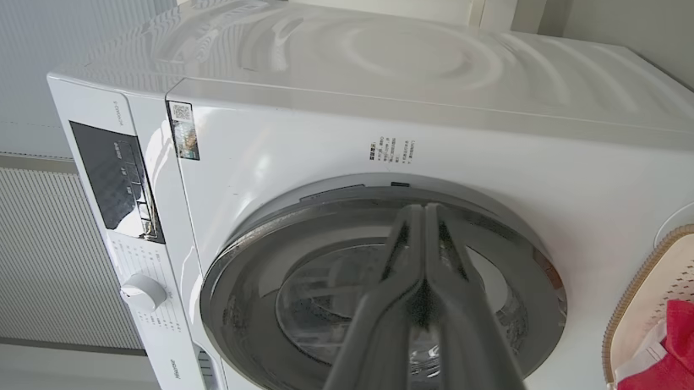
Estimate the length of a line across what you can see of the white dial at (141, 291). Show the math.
True span: about 5.5 cm
Edges: (128, 279), (157, 307)
Span in pixels = sqrt((157 - 128)^2 + (307 - 279)^2) = 40 px
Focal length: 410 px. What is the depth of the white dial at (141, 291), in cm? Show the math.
Distance from the camera = focal length * true span / span in pixels = 410 * 5.5 / 40 = 56.4 cm
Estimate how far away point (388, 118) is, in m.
0.422
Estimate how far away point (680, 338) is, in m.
0.458
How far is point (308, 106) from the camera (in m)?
0.425
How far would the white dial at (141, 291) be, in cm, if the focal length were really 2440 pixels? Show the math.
Distance from the camera = focal length * true span / span in pixels = 2440 * 5.5 / 40 = 335.5 cm
